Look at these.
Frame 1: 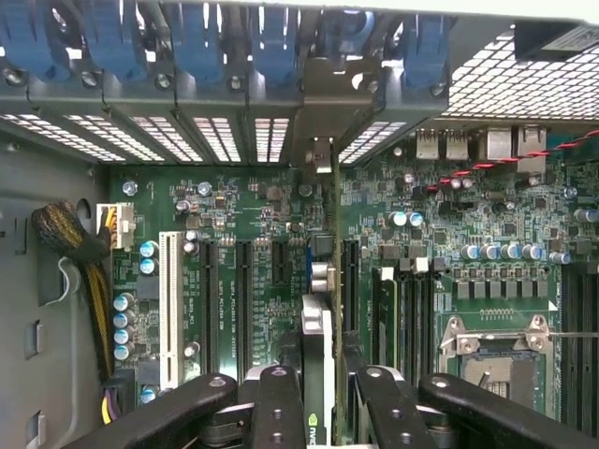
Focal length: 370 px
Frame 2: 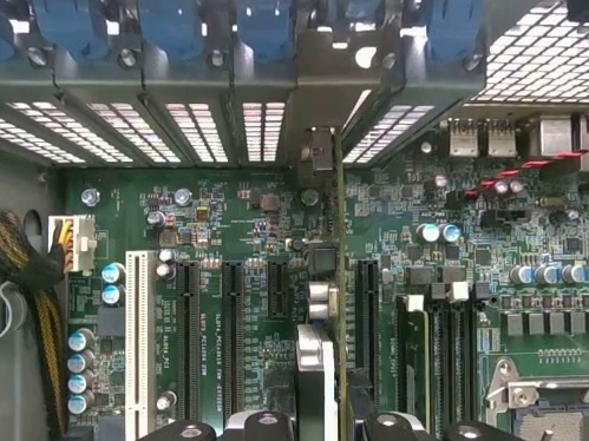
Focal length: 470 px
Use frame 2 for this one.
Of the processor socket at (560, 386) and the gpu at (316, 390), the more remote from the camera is the processor socket.
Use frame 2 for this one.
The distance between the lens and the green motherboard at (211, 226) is 0.215 m.
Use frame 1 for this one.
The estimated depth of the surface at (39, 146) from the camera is 0.152 m.
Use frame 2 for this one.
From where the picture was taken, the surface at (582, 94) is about 0.182 m away.
